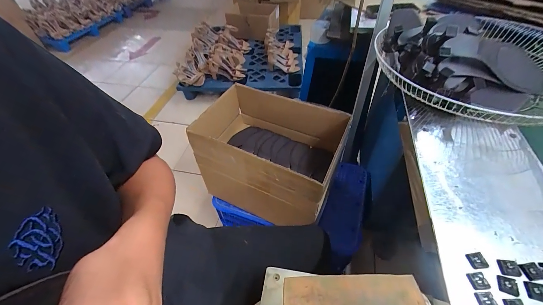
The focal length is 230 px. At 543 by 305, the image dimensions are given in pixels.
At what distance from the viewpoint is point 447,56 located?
44.3cm

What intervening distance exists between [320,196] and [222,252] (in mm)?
280

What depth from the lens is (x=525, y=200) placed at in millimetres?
360

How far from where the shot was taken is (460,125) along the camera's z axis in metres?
0.482

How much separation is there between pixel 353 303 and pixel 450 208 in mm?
226

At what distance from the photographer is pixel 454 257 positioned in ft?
1.017

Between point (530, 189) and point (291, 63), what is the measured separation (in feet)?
6.141

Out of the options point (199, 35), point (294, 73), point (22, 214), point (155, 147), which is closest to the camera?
point (22, 214)

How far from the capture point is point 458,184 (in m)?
0.386

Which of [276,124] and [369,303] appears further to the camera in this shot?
[276,124]

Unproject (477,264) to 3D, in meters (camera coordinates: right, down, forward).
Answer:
(0.266, 0.145, 0.302)

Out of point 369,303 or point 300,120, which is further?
point 300,120

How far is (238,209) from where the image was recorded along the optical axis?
36.74 inches

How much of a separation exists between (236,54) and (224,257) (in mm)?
2114

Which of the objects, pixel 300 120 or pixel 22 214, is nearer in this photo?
pixel 22 214

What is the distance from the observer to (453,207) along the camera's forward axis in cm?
35.7

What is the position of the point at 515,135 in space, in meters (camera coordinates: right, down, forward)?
(0.473, -0.034, 0.454)

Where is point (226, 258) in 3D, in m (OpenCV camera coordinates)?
(-0.095, 0.222, 0.490)

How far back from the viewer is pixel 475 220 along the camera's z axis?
343mm

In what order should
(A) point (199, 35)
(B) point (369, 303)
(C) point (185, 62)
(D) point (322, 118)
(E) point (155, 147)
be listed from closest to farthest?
(B) point (369, 303) → (E) point (155, 147) → (D) point (322, 118) → (C) point (185, 62) → (A) point (199, 35)

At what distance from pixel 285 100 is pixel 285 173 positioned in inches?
12.48

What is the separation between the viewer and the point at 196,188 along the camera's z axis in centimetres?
150.4
